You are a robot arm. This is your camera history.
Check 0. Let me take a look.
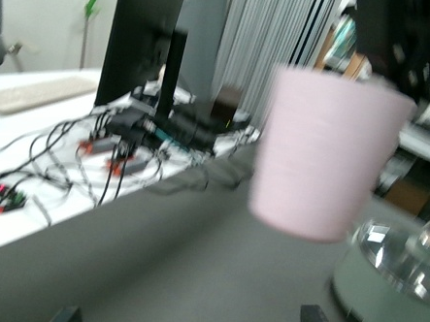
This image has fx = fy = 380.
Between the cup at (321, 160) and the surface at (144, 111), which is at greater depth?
The more distant is the surface at (144, 111).
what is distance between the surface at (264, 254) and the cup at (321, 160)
Around 25.1 in.
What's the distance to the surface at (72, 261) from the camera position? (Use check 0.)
The depth is 25.4 in.
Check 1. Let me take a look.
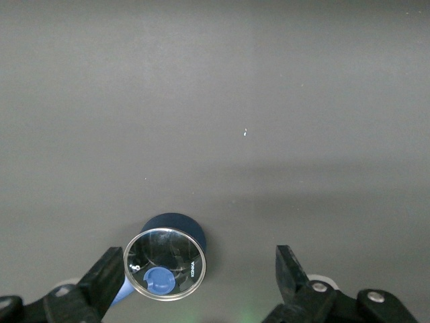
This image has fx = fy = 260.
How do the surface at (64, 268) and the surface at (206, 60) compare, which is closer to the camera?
Closer: the surface at (206, 60)
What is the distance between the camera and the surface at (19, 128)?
Somewhere near 21.8 in.
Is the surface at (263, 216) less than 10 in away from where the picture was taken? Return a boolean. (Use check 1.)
false
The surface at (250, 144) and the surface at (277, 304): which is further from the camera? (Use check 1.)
The surface at (277, 304).
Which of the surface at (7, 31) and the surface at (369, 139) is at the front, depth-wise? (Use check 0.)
The surface at (369, 139), I think.
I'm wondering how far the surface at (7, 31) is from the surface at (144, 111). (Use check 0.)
That's roughly 61.0 in.
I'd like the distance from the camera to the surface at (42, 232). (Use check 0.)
I'd say 26.9 in.
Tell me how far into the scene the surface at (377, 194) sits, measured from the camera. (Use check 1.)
It's 22.7 in away.
